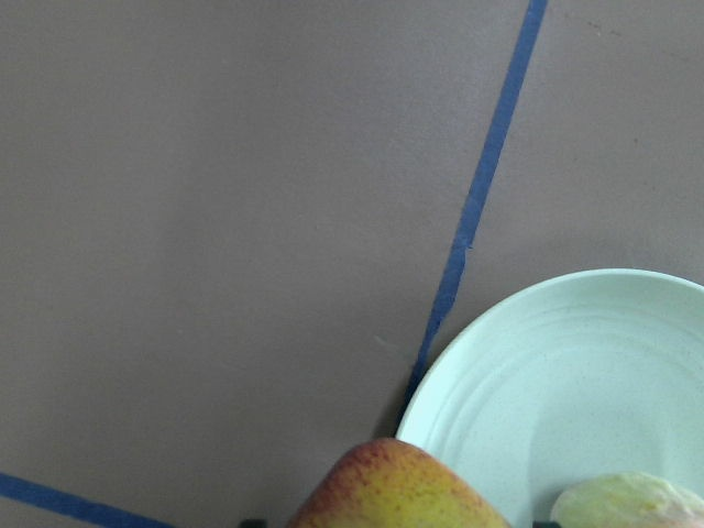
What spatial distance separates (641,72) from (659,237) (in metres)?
0.093

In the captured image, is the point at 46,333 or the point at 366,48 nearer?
the point at 46,333

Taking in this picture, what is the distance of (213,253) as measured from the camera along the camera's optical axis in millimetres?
255

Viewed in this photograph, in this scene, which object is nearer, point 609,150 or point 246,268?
point 246,268

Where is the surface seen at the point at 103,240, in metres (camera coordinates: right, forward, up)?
(-0.123, 0.251, 0.011)

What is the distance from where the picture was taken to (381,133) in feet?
0.875

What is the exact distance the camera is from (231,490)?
0.796ft

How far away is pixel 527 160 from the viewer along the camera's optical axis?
0.270 m

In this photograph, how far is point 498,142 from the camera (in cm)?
27.1

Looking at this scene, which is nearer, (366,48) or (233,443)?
(233,443)

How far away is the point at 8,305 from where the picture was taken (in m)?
0.245

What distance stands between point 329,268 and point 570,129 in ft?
0.494

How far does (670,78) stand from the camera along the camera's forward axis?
0.283 m

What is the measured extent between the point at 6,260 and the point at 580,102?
0.307 metres

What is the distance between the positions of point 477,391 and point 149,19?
253mm

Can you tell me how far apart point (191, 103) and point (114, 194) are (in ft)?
0.197

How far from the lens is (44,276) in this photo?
24.8 centimetres

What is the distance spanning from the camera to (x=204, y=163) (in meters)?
0.259

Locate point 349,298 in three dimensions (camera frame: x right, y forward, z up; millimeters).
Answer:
(-2, 256, -18)

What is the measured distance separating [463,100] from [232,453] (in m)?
0.215

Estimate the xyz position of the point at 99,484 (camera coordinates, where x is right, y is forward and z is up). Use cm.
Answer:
(-12.0, 23.9, -10.5)
